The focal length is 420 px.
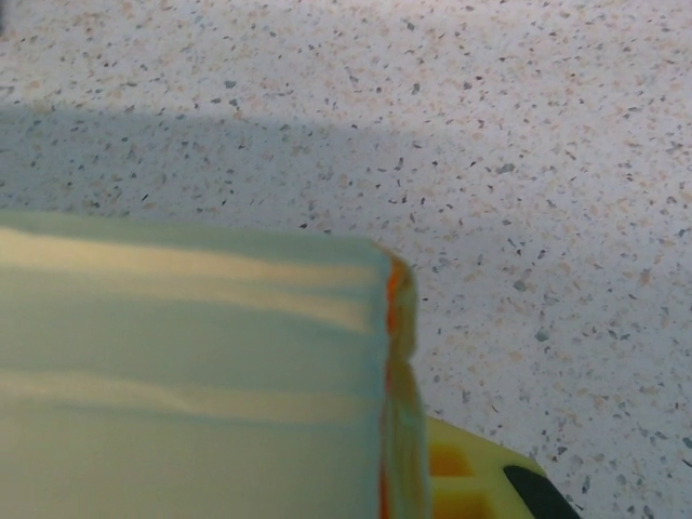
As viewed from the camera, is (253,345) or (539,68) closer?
(253,345)

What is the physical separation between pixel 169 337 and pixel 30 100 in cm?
10.9

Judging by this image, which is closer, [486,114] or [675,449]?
[675,449]

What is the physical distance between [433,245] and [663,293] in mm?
78

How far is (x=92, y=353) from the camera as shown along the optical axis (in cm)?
13.2

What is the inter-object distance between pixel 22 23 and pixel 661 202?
0.256 metres

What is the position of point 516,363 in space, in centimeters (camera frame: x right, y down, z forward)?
(5.2, 3.1, 13.1)

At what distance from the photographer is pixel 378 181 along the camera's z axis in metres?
0.150

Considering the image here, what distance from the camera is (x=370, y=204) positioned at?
0.147 m

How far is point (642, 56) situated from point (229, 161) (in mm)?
172

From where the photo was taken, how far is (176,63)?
0.165m

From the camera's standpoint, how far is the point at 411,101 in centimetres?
16.2

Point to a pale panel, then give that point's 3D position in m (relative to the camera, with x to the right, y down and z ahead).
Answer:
(185, 358), at (-0.050, 0.029, 0.130)

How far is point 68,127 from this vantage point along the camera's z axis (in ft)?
0.506

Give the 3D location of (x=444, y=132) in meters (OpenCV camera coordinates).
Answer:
(0.036, -0.049, 0.158)

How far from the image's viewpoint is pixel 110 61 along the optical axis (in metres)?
0.164

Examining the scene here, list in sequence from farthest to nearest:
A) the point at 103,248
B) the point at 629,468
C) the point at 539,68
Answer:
the point at 539,68 > the point at 103,248 > the point at 629,468

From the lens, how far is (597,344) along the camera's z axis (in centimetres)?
13.4
